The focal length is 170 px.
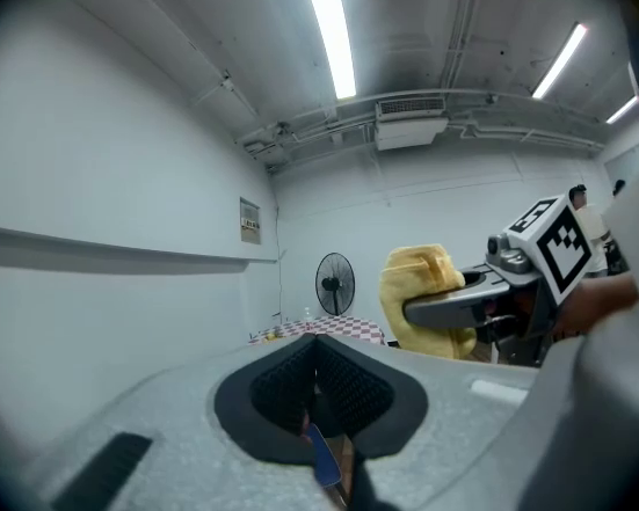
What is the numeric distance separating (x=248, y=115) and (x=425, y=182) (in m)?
2.64

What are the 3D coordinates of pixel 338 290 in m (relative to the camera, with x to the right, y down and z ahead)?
(0.249, 0.469, 2.320)

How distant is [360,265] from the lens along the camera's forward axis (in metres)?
2.52

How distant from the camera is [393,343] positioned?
232.7 cm

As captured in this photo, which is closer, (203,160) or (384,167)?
(203,160)

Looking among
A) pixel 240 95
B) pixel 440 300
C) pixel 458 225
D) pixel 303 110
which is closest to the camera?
pixel 440 300

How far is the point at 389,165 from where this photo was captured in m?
2.50

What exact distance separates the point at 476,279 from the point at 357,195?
8.729 feet

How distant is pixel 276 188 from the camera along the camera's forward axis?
2.95 m

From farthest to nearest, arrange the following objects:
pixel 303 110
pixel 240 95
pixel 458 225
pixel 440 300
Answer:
pixel 458 225 > pixel 303 110 > pixel 240 95 > pixel 440 300

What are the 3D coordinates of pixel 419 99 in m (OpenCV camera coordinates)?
(1.230, -1.888, 1.505)

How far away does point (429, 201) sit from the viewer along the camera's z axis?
7.628ft

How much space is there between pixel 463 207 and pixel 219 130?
3516mm

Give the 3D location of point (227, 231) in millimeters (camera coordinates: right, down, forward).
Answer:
(-978, -256, 1722)

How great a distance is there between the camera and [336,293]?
233.2cm

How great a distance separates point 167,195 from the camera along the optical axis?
3.381ft

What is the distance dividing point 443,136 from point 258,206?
10.808 feet

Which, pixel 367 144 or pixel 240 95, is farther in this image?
pixel 367 144

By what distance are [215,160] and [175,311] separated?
5.108 feet

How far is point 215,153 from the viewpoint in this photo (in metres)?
1.57

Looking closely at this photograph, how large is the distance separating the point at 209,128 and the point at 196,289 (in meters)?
1.73

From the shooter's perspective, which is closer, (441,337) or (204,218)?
(441,337)

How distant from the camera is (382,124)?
1.86 m
